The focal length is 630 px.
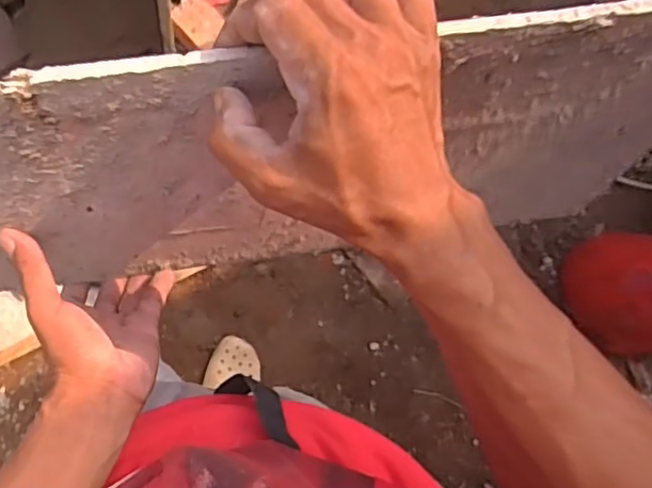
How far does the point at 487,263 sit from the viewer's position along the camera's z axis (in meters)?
0.319

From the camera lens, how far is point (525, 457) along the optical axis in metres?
0.332

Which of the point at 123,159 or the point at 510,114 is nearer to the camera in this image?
the point at 123,159

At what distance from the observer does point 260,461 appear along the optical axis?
364 millimetres

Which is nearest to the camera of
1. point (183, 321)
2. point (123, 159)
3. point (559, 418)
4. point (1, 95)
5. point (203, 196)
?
point (1, 95)

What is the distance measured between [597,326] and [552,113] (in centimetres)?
121.0

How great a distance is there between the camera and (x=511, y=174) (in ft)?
1.672

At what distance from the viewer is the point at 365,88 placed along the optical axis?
28.5 centimetres

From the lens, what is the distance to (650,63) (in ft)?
1.402

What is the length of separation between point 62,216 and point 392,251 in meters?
0.219

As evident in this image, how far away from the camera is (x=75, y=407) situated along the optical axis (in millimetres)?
365

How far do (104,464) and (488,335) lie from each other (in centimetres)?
23.6

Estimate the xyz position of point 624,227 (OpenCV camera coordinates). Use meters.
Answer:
(0.600, -0.024, 1.553)

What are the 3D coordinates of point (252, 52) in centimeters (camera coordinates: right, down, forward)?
(-3.8, -9.2, 31.6)

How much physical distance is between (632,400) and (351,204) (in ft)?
0.518

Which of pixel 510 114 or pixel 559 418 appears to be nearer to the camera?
pixel 559 418

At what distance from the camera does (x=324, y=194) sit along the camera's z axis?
0.976 ft

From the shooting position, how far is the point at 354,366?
53.39 inches

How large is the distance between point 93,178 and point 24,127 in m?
0.065

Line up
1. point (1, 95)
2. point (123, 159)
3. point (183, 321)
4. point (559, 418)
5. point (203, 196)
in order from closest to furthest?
point (1, 95) → point (559, 418) → point (123, 159) → point (203, 196) → point (183, 321)

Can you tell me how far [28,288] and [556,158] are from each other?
38.3 cm

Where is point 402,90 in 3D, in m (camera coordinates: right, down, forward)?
(0.029, -0.066, 0.301)

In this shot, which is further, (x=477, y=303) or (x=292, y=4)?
(x=477, y=303)
